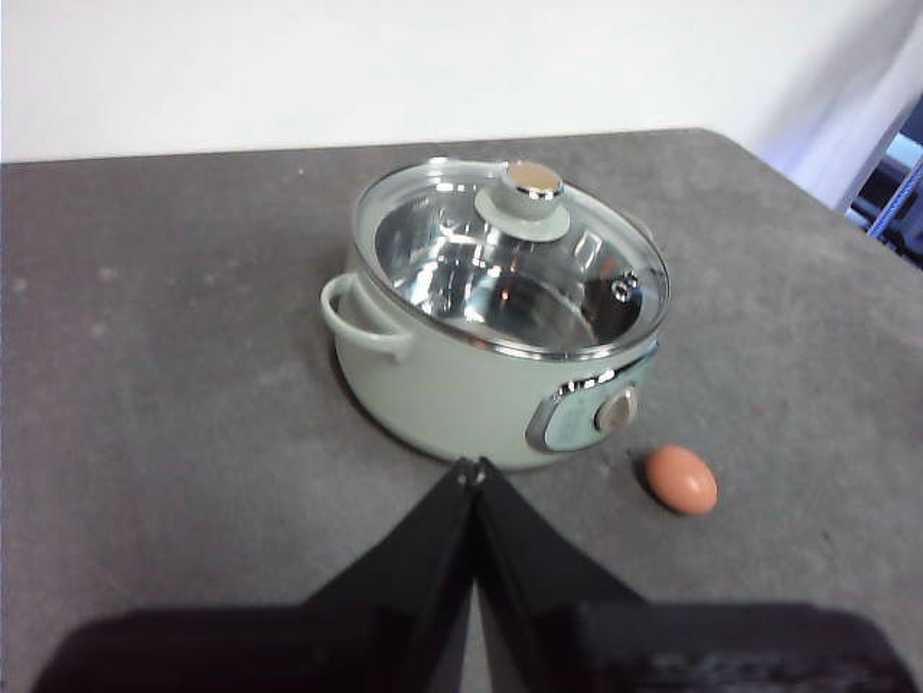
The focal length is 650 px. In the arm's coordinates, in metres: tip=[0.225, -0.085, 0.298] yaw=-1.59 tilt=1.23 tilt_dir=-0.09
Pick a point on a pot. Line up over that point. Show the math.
Pot: at (478, 383)
Going straight down, the gripper lands: below the image
Error right in the image ≈ 0.038 m
Error up in the image ≈ 0.216 m
Image right, in the arm's axes = (cos(yaw), sin(yaw)) = (cos(-1.59), sin(-1.59)) = (-0.019, -1.000)
Image up, in the arm's axes = (-sin(yaw), cos(yaw)) = (1.000, -0.019)
Move = error right * image right + error up * image up = 0.038 * (-0.019, -1.000) + 0.216 * (1.000, -0.019) = (0.215, -0.042) m
Goal = tip + move = (0.225, -0.085) + (0.215, -0.042) = (0.440, -0.127) m
Distance to move = sqrt(0.215^2 + (-0.042)^2) = 0.219 m
Already lined up (within 0.02 m)? 0.219 >= 0.02, so no
